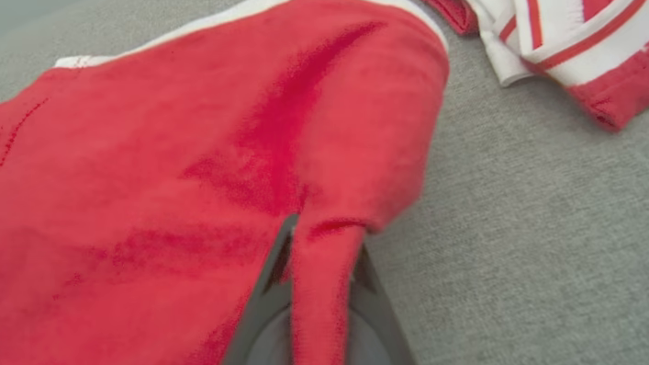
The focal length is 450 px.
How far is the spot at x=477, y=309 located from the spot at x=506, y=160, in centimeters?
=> 5.1 centimeters.
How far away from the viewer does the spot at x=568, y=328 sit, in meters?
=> 0.119 meters.
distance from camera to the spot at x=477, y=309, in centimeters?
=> 12.6 centimeters.
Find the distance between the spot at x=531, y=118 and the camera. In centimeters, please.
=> 15.8 centimeters.
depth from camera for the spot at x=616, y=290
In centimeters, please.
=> 12.1 centimeters.
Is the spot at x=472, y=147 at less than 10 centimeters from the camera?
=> No.
